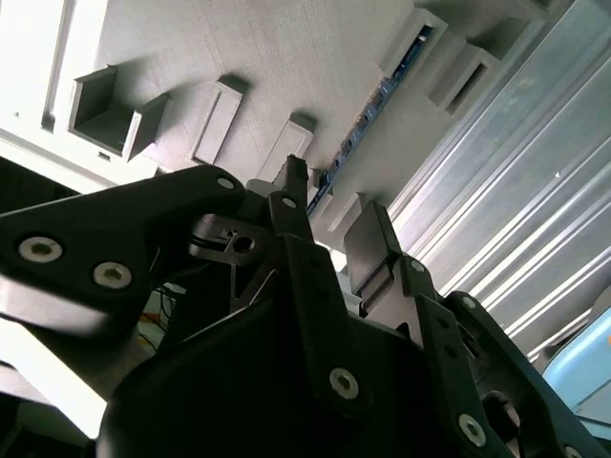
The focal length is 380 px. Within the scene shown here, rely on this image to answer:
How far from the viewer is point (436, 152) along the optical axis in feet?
0.808

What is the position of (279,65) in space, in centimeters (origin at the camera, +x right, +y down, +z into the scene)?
(-1.4, -9.3, 21.8)

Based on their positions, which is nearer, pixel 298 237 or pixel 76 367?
pixel 76 367

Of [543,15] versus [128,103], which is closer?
[543,15]

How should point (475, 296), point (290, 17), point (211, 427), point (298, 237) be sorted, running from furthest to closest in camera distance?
point (475, 296)
point (290, 17)
point (298, 237)
point (211, 427)

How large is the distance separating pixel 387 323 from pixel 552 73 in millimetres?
200

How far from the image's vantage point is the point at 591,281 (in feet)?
0.968

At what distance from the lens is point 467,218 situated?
271 mm

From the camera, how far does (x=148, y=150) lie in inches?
9.88

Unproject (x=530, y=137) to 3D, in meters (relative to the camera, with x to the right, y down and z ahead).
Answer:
(0.144, -0.056, 0.239)

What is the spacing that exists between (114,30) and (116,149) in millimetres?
68

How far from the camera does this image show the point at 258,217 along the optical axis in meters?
0.112

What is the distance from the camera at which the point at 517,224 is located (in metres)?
0.272

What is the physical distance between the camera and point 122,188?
0.292 feet

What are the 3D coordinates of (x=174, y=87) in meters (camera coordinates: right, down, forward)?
(-0.079, -0.084, 0.228)

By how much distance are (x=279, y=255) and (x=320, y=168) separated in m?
0.163

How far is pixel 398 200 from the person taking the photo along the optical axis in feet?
0.874

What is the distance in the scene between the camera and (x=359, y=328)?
0.290 ft

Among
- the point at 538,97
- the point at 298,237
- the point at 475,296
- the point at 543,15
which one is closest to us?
the point at 298,237

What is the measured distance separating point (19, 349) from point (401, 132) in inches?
8.60

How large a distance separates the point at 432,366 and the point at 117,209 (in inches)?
3.00

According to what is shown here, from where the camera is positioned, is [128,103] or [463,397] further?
[128,103]

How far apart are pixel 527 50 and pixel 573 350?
0.221 meters
